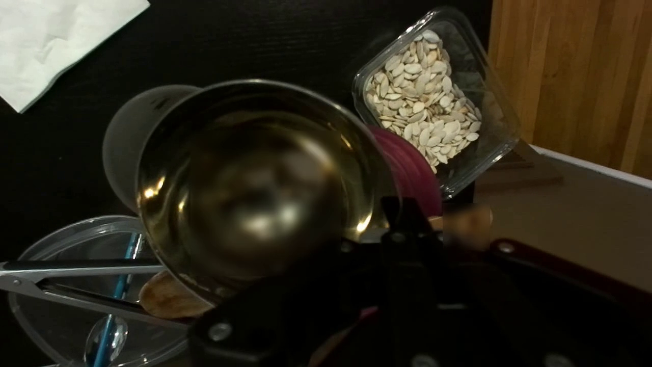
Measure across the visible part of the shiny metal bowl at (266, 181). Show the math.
True size: about 11.4 cm
Edge pixels: (144, 225), (363, 126)
Apparent size = sqrt((363 - 144)^2 + (225 - 126)^2) = 240 px
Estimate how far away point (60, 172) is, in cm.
39.4
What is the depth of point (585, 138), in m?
1.441
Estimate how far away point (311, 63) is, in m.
0.418
